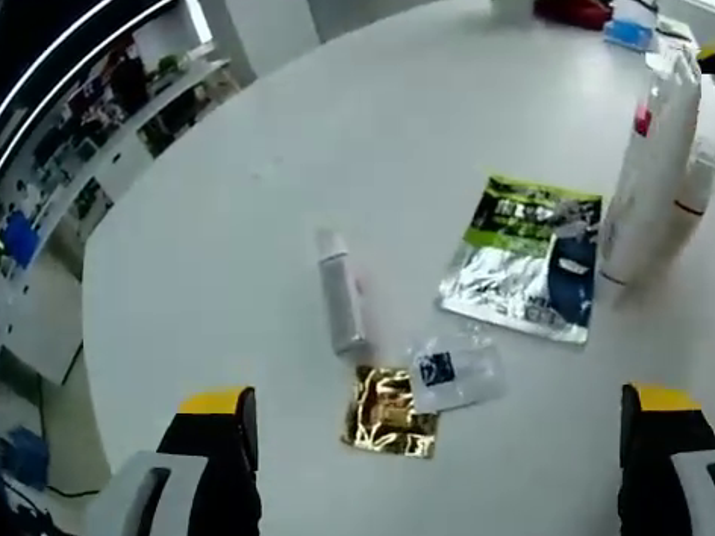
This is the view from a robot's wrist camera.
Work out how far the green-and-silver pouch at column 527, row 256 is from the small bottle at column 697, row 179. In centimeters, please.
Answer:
14.8 cm
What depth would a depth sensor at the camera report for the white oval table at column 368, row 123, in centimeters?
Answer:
43.9 cm
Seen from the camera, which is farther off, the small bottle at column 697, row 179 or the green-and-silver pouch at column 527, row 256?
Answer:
The green-and-silver pouch
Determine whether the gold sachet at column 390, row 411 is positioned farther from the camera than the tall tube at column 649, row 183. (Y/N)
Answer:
Y
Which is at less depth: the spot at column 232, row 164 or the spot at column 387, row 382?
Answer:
The spot at column 387, row 382
